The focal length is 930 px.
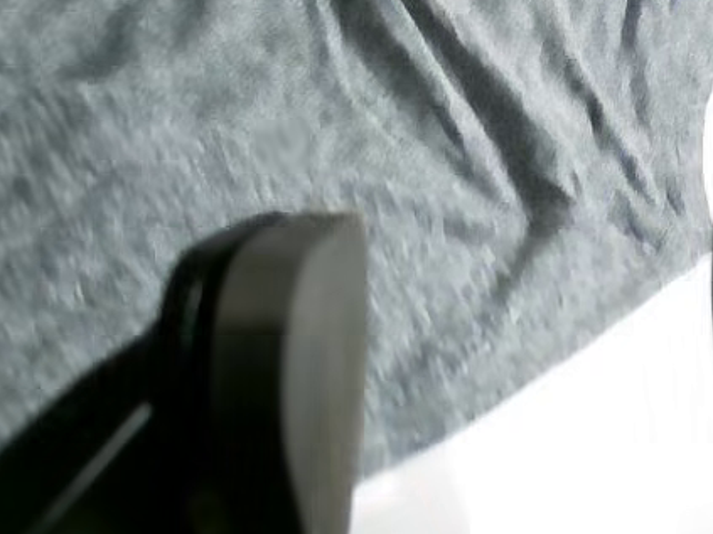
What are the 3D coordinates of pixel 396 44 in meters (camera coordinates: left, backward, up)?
(-0.015, -0.309, 0.073)

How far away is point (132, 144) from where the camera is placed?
0.266 m

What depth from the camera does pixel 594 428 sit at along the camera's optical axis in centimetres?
29.5

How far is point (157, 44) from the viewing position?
28.0cm

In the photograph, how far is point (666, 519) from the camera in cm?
29.6

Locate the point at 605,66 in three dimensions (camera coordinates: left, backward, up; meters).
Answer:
(-0.095, -0.341, 0.076)

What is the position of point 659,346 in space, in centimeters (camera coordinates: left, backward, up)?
(-10.8, -31.4, -2.8)

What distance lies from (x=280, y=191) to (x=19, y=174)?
0.218 feet

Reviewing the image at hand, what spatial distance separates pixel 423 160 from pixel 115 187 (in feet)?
0.307

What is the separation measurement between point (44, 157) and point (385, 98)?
10.3 cm

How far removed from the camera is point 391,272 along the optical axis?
28.2cm

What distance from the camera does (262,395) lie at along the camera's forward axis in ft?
0.269

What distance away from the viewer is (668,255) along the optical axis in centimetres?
32.8

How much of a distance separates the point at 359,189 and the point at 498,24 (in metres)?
0.088

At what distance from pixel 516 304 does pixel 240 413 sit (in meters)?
0.223

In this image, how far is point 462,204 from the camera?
299 mm

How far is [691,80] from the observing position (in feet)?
1.177
